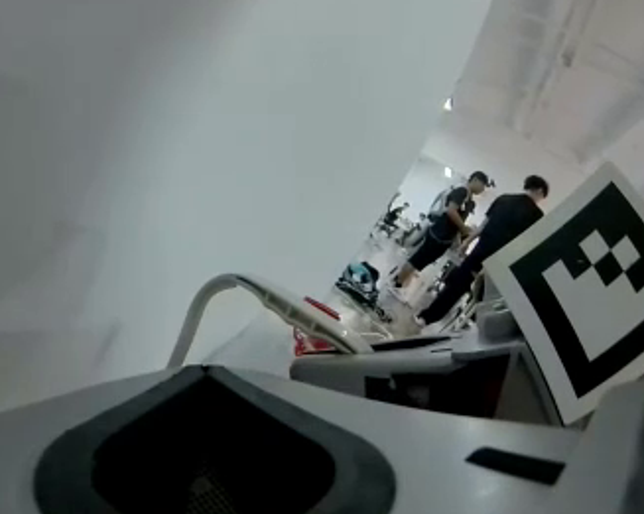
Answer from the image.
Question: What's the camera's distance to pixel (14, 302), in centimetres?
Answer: 18.4 centimeters

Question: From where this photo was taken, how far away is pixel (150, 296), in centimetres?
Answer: 35.5 centimeters

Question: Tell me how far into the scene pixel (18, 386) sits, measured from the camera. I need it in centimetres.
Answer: 24.4 centimeters

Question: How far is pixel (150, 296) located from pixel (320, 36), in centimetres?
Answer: 40.5 centimeters

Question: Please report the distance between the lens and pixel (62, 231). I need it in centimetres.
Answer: 19.2 centimeters

